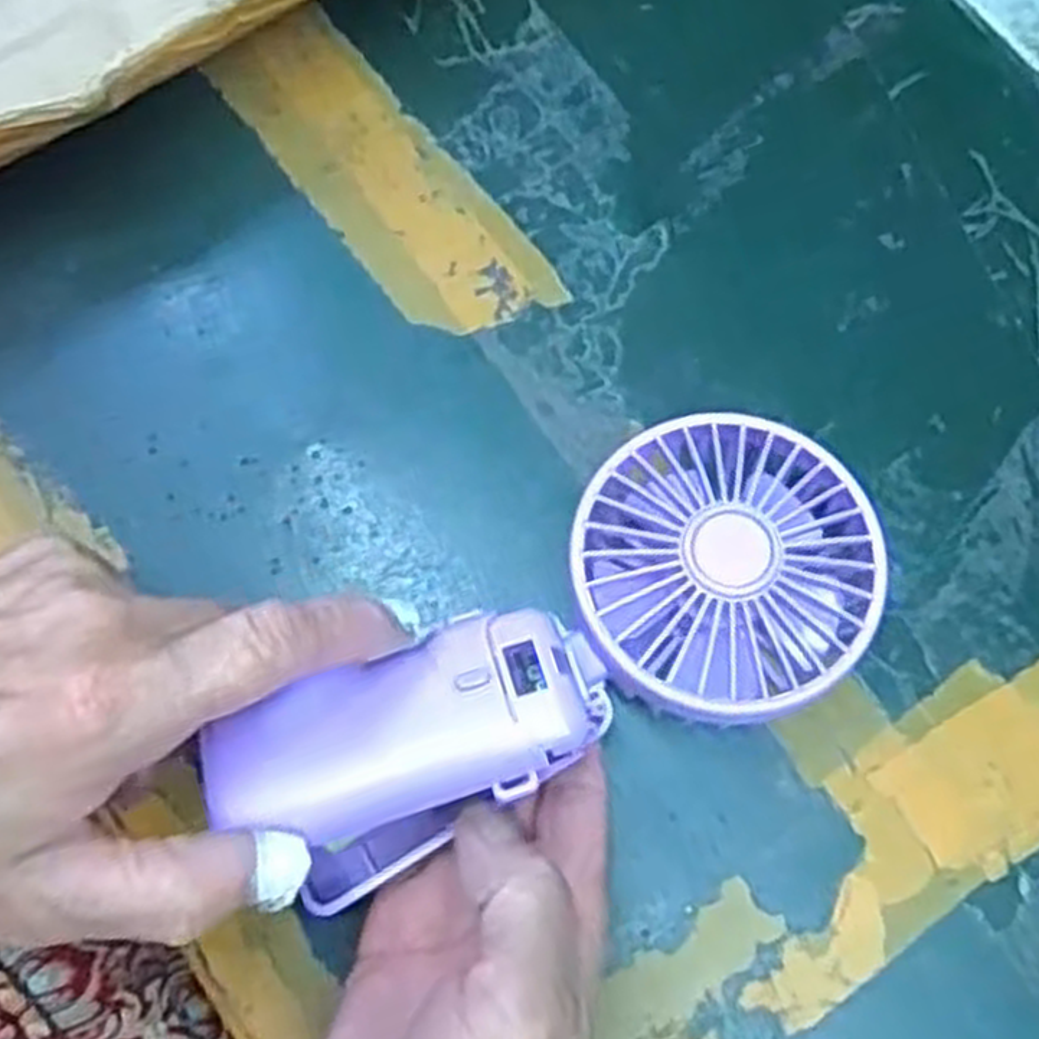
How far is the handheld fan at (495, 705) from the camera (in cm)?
30.9
